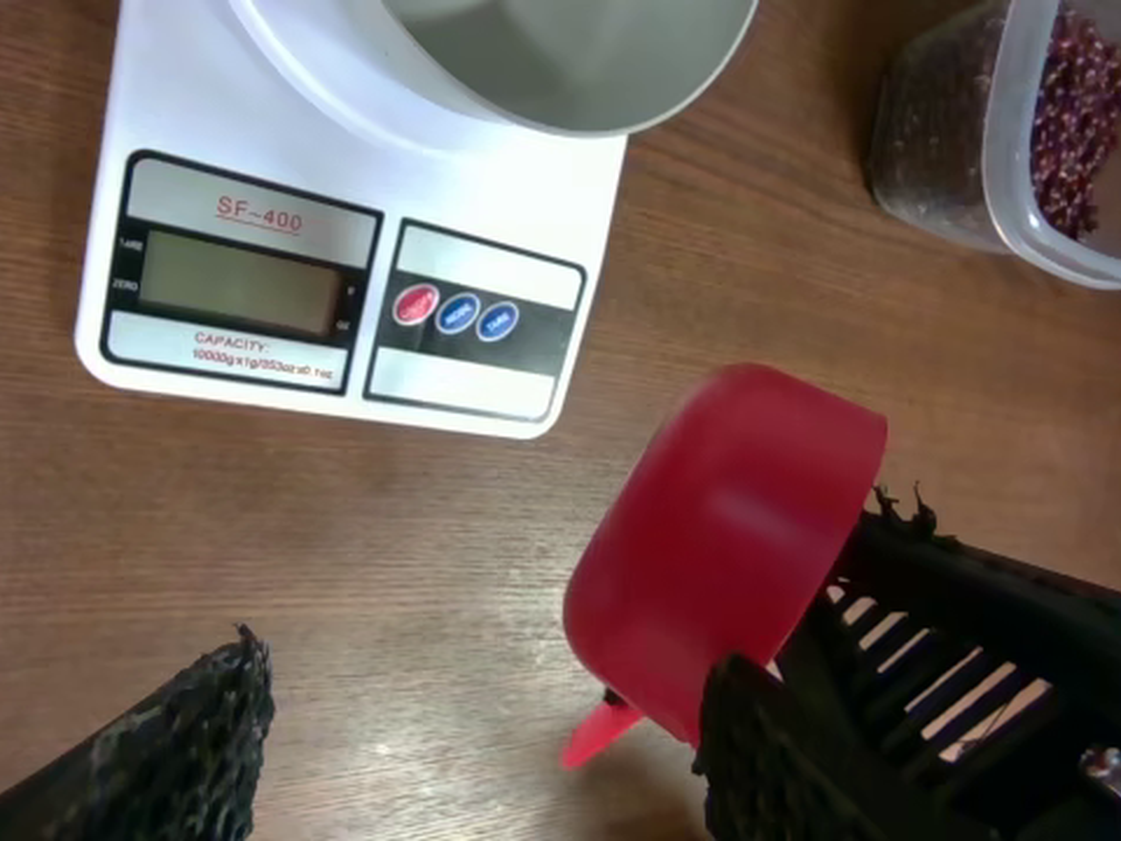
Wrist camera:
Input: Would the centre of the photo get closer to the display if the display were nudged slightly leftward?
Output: No.
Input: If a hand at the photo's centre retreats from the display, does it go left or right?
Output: Right.
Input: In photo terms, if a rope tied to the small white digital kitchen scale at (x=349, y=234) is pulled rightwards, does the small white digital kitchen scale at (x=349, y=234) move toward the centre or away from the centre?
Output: Toward the centre.
